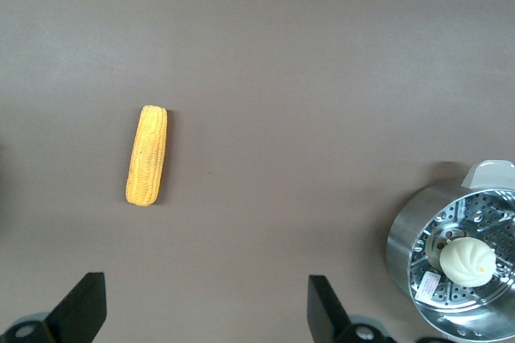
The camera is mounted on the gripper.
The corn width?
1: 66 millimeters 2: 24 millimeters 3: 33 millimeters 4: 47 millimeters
4
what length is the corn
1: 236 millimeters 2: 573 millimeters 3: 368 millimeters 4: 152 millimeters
4
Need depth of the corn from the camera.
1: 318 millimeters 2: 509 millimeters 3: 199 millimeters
2
